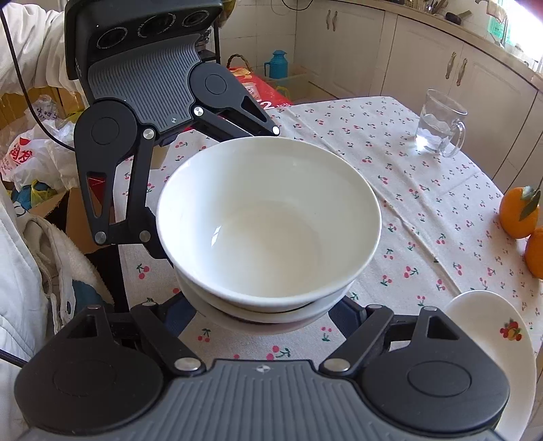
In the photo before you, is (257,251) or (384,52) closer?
(257,251)

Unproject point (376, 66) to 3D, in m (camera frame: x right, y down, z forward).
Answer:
(0.619, -0.907, 1.062)

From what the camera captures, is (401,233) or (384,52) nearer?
(401,233)

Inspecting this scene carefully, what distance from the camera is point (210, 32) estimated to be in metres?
1.09

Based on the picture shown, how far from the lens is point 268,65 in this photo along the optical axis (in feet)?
4.72

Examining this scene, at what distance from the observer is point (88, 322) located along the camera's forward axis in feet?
0.23

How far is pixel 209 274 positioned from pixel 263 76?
1.73 m

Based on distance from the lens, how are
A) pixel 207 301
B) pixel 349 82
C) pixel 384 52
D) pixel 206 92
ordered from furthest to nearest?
pixel 349 82, pixel 384 52, pixel 206 92, pixel 207 301

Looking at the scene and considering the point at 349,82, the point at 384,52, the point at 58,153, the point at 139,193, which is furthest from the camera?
the point at 349,82

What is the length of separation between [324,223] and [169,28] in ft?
0.49

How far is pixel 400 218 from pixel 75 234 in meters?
0.68

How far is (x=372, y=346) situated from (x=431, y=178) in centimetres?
35.6

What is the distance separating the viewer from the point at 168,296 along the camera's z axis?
209mm

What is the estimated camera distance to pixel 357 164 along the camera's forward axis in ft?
1.06

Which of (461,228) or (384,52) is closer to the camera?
(461,228)

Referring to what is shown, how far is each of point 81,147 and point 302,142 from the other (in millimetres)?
128

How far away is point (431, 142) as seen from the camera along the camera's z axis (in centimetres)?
34.5

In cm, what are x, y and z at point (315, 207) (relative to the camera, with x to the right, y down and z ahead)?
(3.1, -1.5, 14.5)

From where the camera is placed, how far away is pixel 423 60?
78.9cm

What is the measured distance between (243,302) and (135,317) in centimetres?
4.0

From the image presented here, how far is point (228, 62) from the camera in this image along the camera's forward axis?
4.624 ft

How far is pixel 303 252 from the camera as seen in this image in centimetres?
13.8

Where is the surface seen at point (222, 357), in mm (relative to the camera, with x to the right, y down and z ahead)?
(-32, 99, 181)
